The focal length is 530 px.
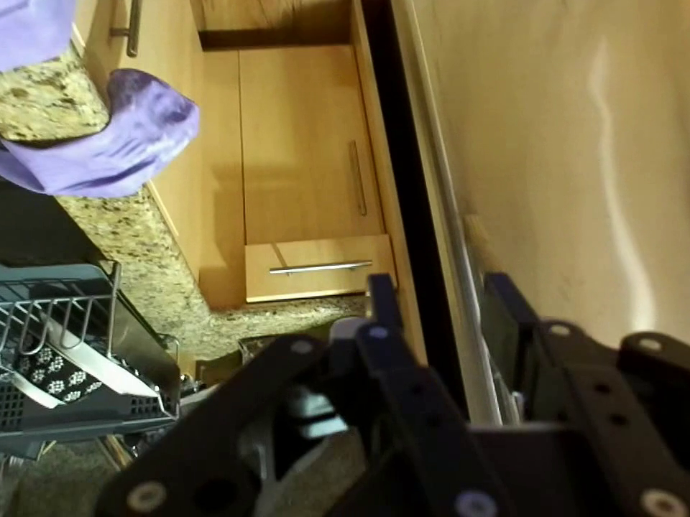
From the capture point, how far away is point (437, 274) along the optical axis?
105.4 centimetres

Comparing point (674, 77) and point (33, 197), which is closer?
point (33, 197)

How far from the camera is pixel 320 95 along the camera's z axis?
4.409ft

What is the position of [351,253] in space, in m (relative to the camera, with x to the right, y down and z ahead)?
(0.014, -0.010, 1.101)

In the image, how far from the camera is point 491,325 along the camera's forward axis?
0.540ft

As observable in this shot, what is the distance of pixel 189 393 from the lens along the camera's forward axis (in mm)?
1099

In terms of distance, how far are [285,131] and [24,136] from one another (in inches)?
32.63

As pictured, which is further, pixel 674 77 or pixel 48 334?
pixel 674 77

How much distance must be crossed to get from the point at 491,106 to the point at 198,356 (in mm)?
863

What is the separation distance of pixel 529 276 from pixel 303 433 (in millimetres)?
940

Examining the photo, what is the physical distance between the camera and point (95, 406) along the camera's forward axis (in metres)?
0.871

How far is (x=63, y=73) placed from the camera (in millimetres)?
436

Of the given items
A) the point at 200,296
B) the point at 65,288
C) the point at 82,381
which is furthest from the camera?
the point at 200,296

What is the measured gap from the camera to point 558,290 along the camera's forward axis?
3.206 ft

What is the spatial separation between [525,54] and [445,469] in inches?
52.51

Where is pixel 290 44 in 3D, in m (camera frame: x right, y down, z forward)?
(-0.152, -0.602, 1.482)

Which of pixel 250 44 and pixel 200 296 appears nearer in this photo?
pixel 200 296

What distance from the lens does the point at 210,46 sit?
1451 mm

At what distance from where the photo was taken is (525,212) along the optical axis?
104.9 centimetres

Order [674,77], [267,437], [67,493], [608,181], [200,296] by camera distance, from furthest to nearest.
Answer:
[67,493]
[674,77]
[608,181]
[200,296]
[267,437]

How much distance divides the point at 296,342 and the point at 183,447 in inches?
1.44

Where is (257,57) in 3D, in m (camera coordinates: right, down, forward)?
(-0.230, -0.529, 1.391)

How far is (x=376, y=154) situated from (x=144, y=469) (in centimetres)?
117.6
